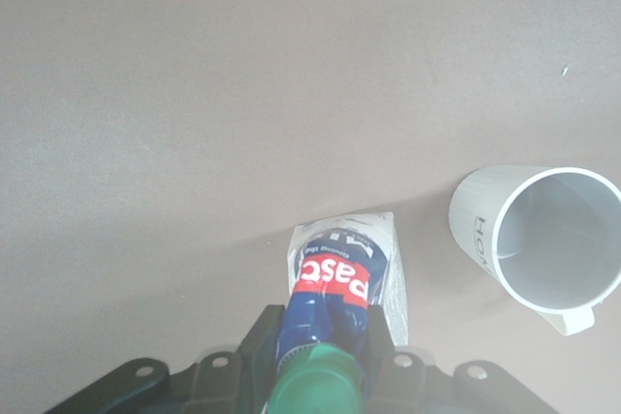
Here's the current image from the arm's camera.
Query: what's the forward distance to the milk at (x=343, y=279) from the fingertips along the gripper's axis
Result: 5 mm
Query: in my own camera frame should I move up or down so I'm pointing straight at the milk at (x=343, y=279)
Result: Up
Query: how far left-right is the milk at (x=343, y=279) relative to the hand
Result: 8 mm to the right
